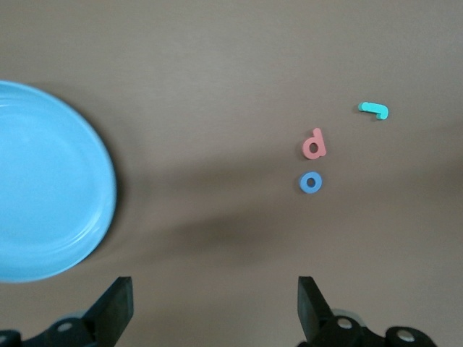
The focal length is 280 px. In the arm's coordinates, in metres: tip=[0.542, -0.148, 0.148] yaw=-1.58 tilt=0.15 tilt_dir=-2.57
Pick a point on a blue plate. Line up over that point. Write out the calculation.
Blue plate: at (58, 177)
Spot straight below the gripper: (212, 202)
Gap right in the image ≈ -0.157 m
Gap up in the image ≈ 0.037 m
Image right, in the arm's axes = (cos(yaw), sin(yaw)) = (cos(-1.58), sin(-1.58)) = (-0.009, -1.000)
Image up, in the arm's axes = (-sin(yaw), cos(yaw)) = (1.000, -0.009)
Move = gap right × image right + gap up × image up = -0.157 × (-0.009, -1.000) + 0.037 × (1.000, -0.009) = (0.038, 0.157) m
New position = tip + move = (0.542, -0.148) + (0.038, 0.157) = (0.580, 0.009) m
Distance to move = √(0.038² + 0.157²) = 0.162 m
Lined up to begin with (within 0.02 m)? 0.162 ≥ 0.02, so no
